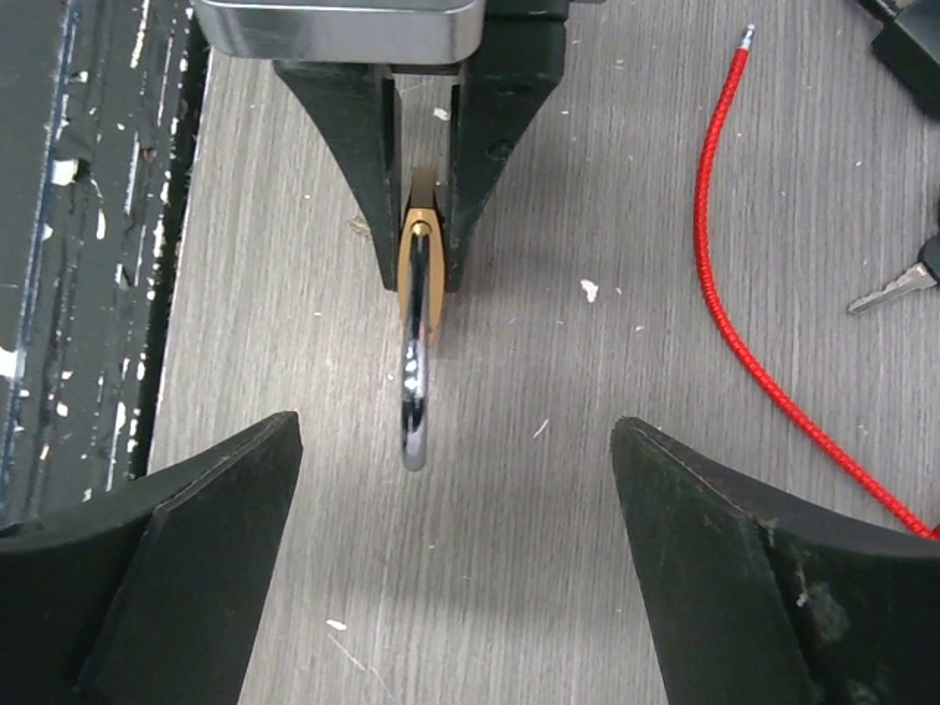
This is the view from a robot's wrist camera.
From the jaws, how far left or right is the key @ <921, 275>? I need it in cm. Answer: right: 19.9
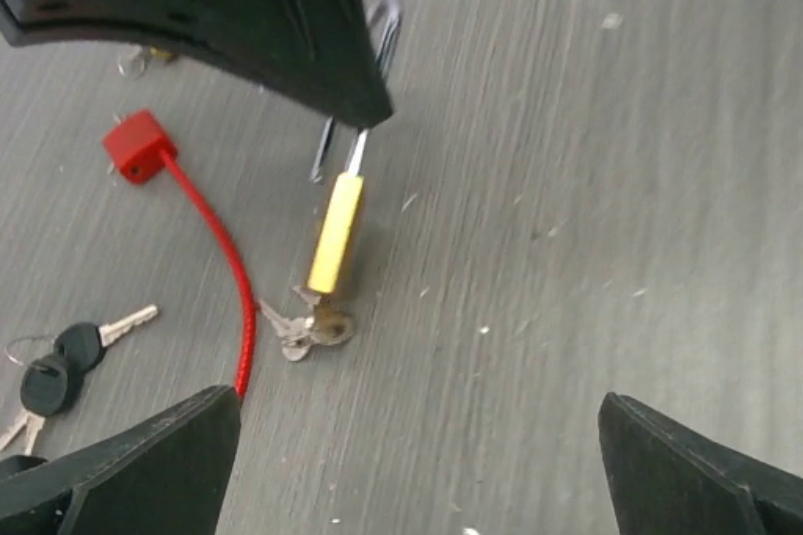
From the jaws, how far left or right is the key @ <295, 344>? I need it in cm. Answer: left: 5.7
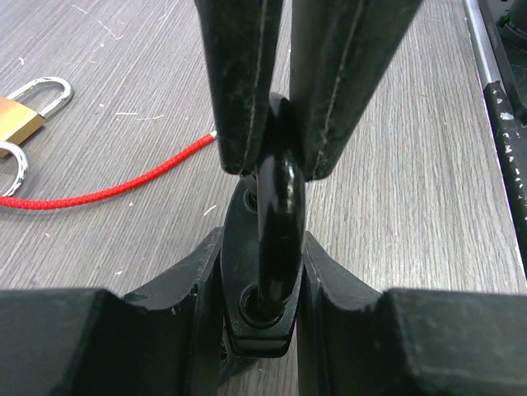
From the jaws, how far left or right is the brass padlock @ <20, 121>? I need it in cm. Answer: left: 17.1
